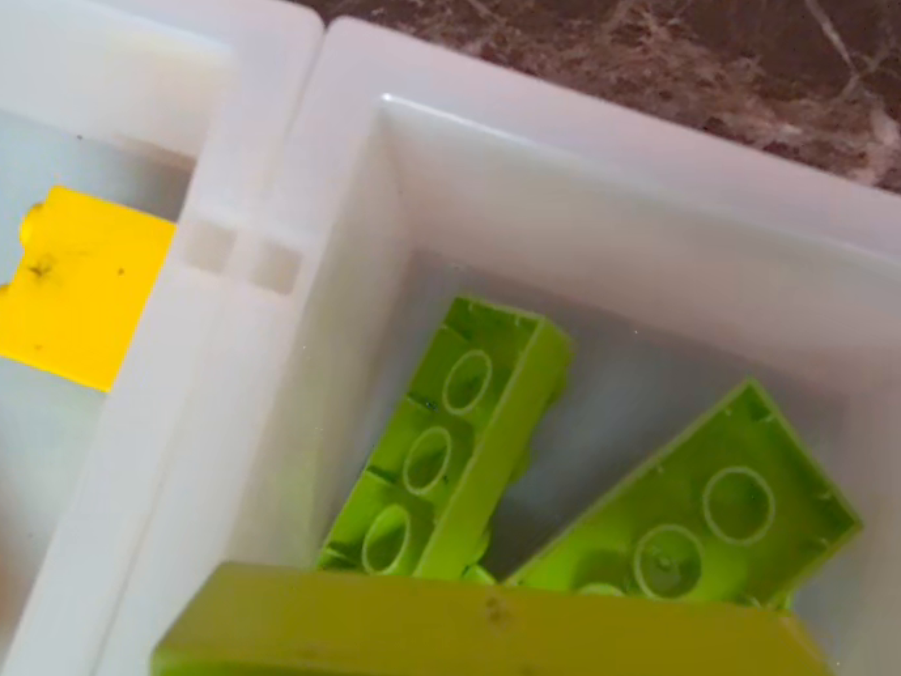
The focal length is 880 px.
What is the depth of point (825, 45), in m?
0.21
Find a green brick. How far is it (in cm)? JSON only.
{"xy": [489, 373], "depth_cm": 16.8}
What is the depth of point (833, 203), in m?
0.12
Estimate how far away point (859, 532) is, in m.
0.15
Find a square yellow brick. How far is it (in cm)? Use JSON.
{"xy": [62, 319], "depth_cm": 16.2}
